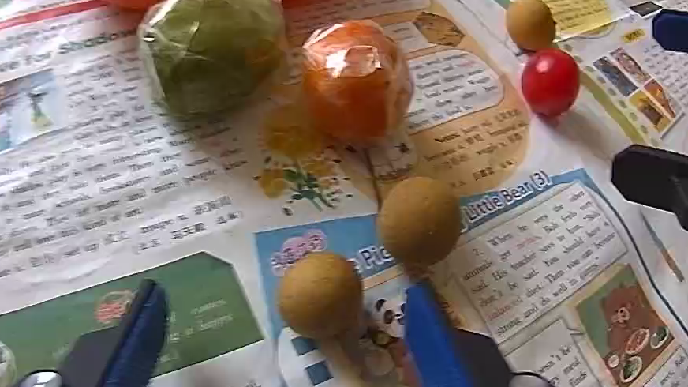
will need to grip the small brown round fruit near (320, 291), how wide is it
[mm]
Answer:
22 mm
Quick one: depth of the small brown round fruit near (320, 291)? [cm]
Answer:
12.1 cm
